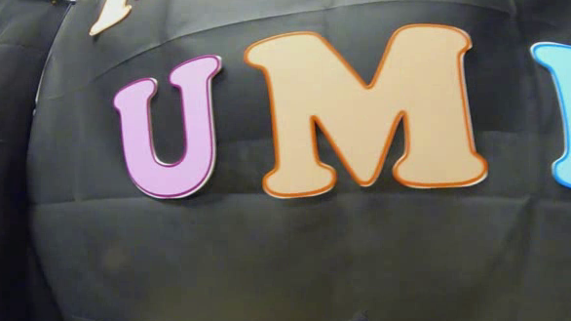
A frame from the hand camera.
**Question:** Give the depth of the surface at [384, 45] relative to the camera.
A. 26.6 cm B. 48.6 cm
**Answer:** B

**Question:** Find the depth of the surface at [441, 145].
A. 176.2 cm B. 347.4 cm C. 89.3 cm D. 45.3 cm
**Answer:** D

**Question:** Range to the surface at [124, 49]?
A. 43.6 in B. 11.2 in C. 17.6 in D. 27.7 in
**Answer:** D

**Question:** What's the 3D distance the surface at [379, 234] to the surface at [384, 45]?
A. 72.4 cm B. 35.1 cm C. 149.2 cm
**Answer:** B

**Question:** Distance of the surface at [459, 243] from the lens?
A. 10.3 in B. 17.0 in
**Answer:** B

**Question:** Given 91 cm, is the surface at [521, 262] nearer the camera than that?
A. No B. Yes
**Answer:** B

